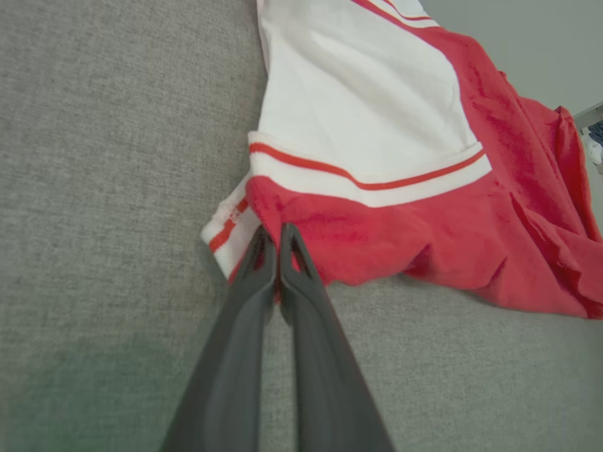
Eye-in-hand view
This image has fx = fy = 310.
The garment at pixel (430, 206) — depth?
Somewhere near 16.2cm.

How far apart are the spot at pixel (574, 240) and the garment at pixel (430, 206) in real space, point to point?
Roughly 15.4cm.

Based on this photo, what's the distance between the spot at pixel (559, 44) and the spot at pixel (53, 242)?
Just about 101.3cm.

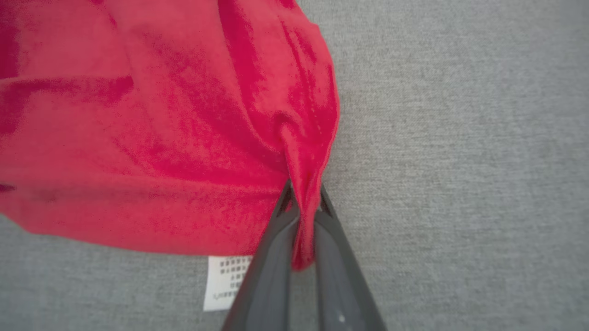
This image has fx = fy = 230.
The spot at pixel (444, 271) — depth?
Somewhere near 8.5cm.

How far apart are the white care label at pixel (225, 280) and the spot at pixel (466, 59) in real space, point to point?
Roughly 16.3cm.

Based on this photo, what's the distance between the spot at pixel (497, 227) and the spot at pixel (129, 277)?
Just about 15.3cm.

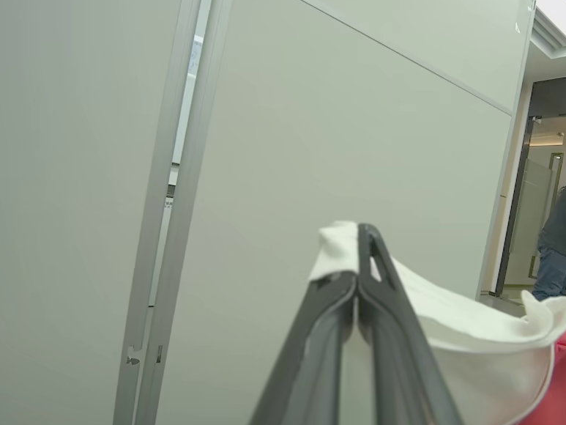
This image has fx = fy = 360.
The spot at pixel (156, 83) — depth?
Somewhere near 68.6cm.

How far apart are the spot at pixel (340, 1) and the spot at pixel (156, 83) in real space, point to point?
Roughly 47.9cm.

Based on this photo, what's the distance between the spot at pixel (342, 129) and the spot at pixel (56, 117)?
Just about 56.6cm.

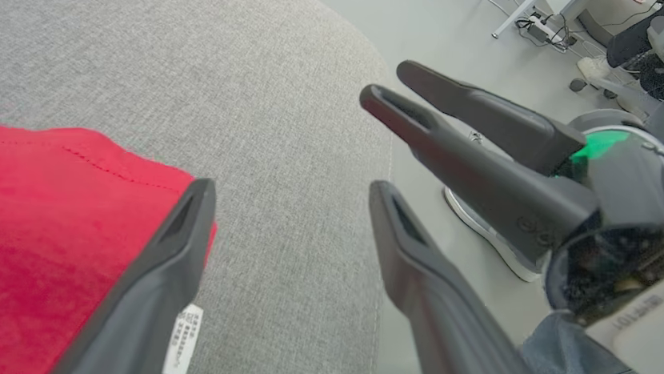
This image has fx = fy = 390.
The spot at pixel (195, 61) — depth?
Somewhere near 22.8cm.

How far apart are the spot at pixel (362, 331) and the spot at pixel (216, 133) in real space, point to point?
Roughly 12.9cm.

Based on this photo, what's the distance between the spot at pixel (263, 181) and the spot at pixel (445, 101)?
Just about 9.7cm.

